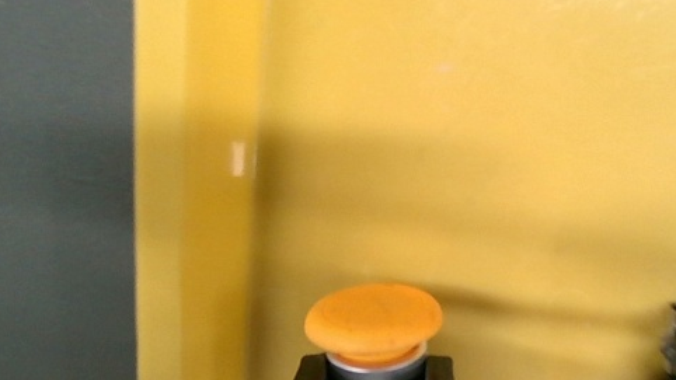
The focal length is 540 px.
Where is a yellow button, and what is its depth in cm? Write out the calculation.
Location: (372, 335)
Edge pixels: (305, 326), (441, 326)
Size in the image = 441 - 305 = 136 px
True size ~ 3.8 cm
Depth = focal length * true size / size in the image = 540 * 3.8 / 136 = 15.1 cm
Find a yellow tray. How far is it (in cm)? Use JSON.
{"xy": [537, 76], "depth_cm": 16.2}
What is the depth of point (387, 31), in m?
0.162
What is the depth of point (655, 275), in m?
0.175
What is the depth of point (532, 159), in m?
0.168
